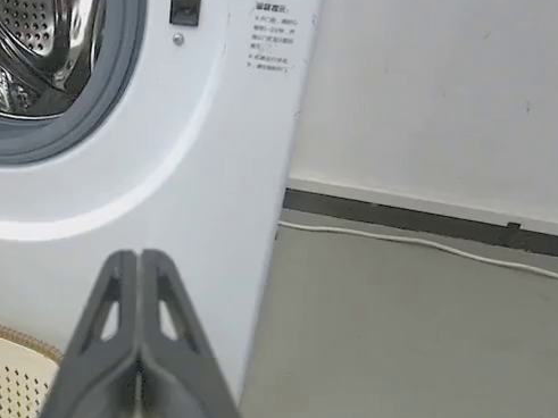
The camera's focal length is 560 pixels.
Query: Distance, the point at (386, 265) to the point at (449, 0), in cm? A rough figure will do.
Result: Best guess: 42 cm.
Query: How far does the camera sit from the point at (183, 139), in cm? A rough figure will do.
Result: 47 cm from the camera.
Query: What's the depth of the point at (28, 324) in this frame, in cm? A rough figure will do.
Result: Maybe 59 cm.
Query: Work out how far the point at (324, 135) is from the camera's viewpoint. (in cm) A rough figure will do.
Result: Approximately 103 cm.
Query: Find out if the point at (339, 396) is farther than 40 cm from the camera
Yes or no?
Result: Yes
Query: What's the z-distance of the point at (449, 0) from the camera, in cm? A rough figure will do.
Result: The point at (449, 0) sits about 91 cm away.
